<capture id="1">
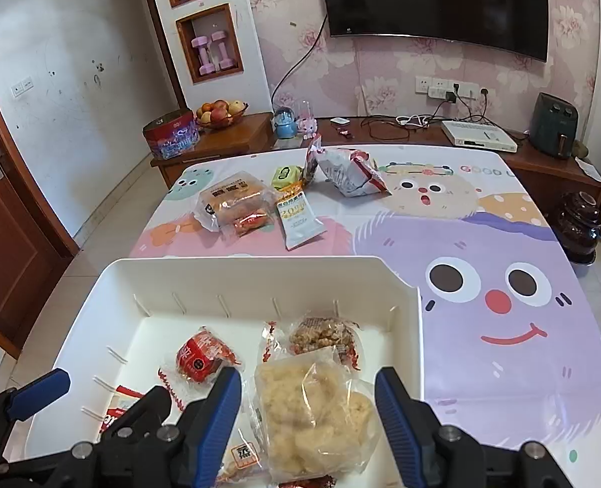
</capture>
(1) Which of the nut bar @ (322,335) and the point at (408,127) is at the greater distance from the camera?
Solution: point at (408,127)
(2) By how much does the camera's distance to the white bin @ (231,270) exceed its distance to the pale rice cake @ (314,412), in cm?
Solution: 9.5
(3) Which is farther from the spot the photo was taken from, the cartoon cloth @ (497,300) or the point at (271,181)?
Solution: point at (271,181)
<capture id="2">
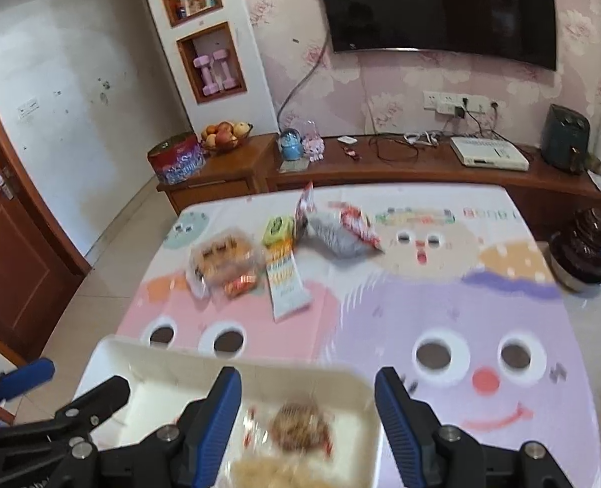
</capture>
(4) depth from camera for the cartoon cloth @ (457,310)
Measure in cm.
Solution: 33.0
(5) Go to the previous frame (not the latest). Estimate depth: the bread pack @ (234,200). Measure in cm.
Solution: 42.5
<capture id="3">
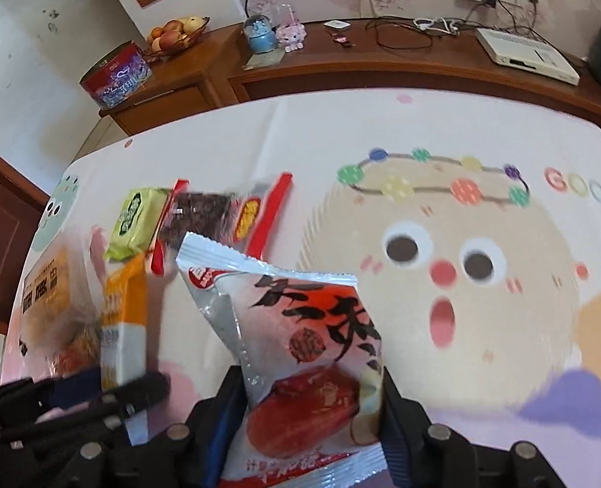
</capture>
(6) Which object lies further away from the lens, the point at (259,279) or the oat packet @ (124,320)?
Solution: oat packet @ (124,320)
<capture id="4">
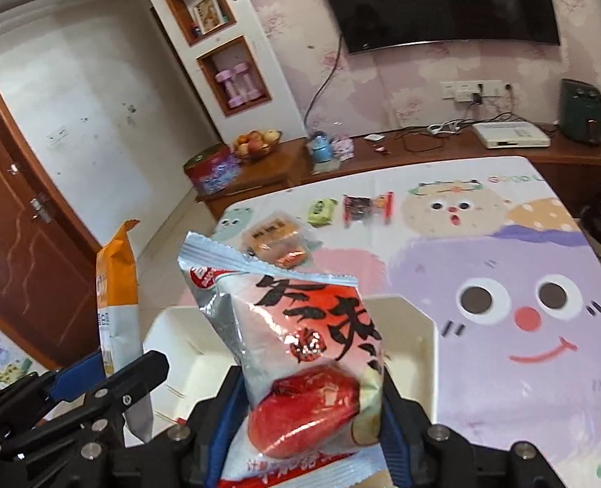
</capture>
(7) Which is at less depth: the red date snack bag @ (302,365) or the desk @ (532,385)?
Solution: red date snack bag
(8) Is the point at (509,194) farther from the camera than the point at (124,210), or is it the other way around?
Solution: point at (124,210)
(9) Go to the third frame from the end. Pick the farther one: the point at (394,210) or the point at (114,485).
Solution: point at (394,210)
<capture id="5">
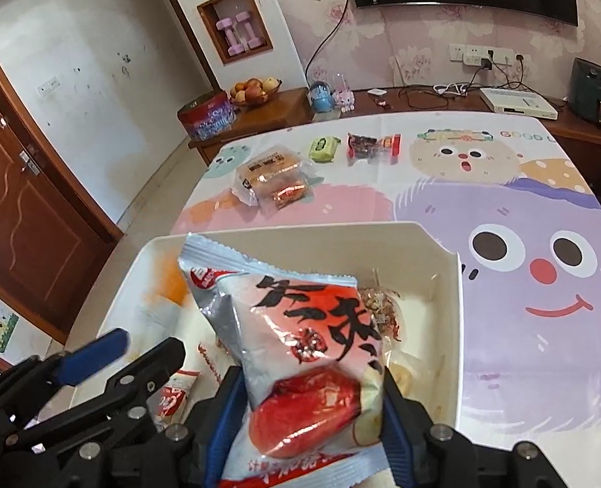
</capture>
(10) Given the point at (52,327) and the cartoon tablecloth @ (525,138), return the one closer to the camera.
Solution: cartoon tablecloth @ (525,138)
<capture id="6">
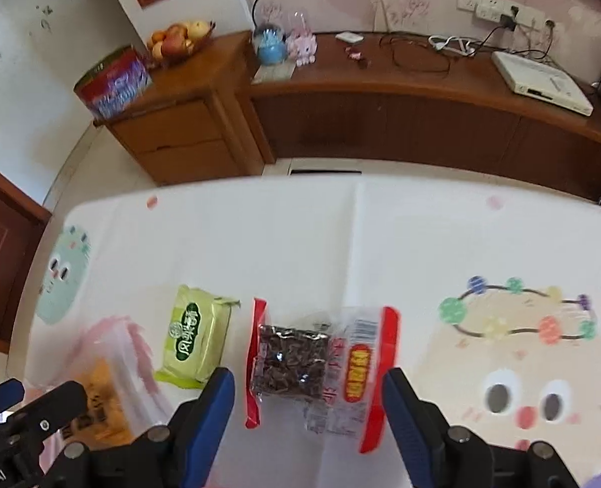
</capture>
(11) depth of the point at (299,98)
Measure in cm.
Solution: 88.0
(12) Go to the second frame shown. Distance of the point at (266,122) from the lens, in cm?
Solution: 146.2
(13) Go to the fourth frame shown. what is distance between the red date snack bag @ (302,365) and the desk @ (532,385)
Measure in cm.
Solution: 26.4
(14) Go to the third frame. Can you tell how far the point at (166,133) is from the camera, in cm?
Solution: 28.7
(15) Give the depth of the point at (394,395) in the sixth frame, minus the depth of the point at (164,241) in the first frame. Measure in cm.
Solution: -36.5
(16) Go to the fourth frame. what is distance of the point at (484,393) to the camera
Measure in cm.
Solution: 22.3
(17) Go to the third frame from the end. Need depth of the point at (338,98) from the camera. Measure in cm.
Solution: 147.1
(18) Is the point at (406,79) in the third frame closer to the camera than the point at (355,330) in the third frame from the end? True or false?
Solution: false
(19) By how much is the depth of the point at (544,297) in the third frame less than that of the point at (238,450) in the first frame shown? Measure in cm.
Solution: 5.5
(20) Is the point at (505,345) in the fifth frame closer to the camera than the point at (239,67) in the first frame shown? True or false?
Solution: true
